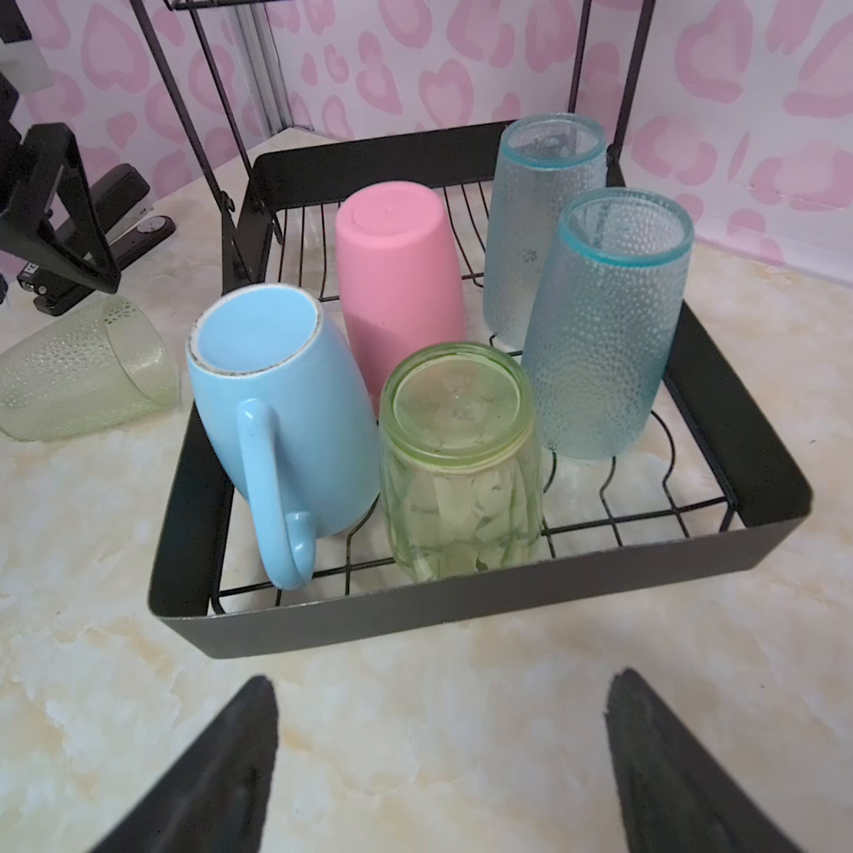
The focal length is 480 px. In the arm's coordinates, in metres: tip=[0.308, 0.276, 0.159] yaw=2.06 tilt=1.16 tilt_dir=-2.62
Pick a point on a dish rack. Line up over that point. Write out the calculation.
Dish rack: pixel (684, 510)
Going straight down, the gripper lands at: (460, 785)
Offset right in the picture ≈ 0.127 m
Offset up in the picture ≈ 0.110 m
Picture right, in the arm's axes = (cos(yaw), sin(yaw)) = (cos(2.06), sin(2.06)) = (-0.470, 0.883)
Picture up, in the arm's axes = (-sin(yaw), cos(yaw)) = (-0.883, -0.470)
Move = offset right × picture right + offset up × picture up = 0.127 × (-0.470, 0.883) + 0.110 × (-0.883, -0.470) = (-0.157, 0.060) m
Target = tip + move = (0.308, 0.276) + (-0.157, 0.060) = (0.151, 0.336) m
Length of the move = √((-0.157)² + 0.060²) = 0.168 m
Lined up before moving (within 0.02 m)? 0.168 ≥ 0.02, so no
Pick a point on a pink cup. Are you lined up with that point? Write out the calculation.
Pink cup: pixel (395, 244)
Going straight down, the gripper lands at: (460, 785)
Offset right in the picture ≈ -0.019 m
Offset up in the picture ≈ 0.197 m
Picture right, in the arm's axes = (cos(yaw), sin(yaw)) = (cos(2.06), sin(2.06)) = (-0.470, 0.883)
Picture up, in the arm's axes = (-sin(yaw), cos(yaw)) = (-0.883, -0.470)
Move = offset right × picture right + offset up × picture up = -0.019 × (-0.470, 0.883) + 0.197 × (-0.883, -0.470) = (-0.165, -0.109) m
Target = tip + move = (0.308, 0.276) + (-0.165, -0.109) = (0.143, 0.167) m
Length of the move = √((-0.165)² + (-0.109)²) = 0.198 m
Lined up (within 0.02 m)? 0.198 ≥ 0.02, so no
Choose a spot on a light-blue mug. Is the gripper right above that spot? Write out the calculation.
Light-blue mug: pixel (281, 398)
Going straight down, the gripper lands at: (460, 785)
Offset right in the picture ≈ -0.063 m
Offset up in the picture ≈ 0.112 m
Picture right, in the arm's axes = (cos(yaw), sin(yaw)) = (cos(2.06), sin(2.06)) = (-0.470, 0.883)
Picture up, in the arm's axes = (-sin(yaw), cos(yaw)) = (-0.883, -0.470)
Move = offset right × picture right + offset up × picture up = -0.063 × (-0.470, 0.883) + 0.112 × (-0.883, -0.470) = (-0.069, -0.108) m
Target = tip + move = (0.308, 0.276) + (-0.069, -0.108) = (0.239, 0.168) m
Length of the move = √((-0.069)² + (-0.108)²) = 0.128 m
Lined up (within 0.02 m)? 0.128 ≥ 0.02, so no
